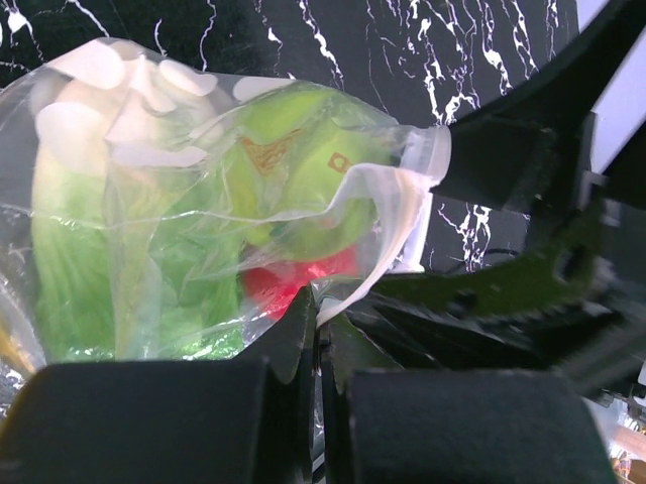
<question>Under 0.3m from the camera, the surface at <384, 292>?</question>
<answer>Yes</answer>
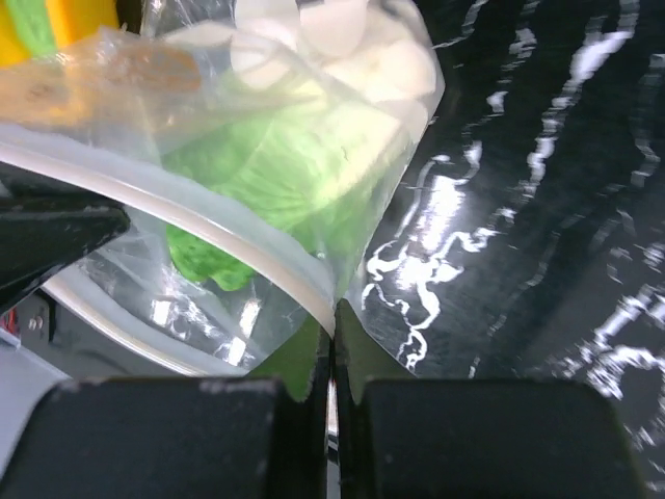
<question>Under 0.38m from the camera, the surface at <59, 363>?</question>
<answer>No</answer>
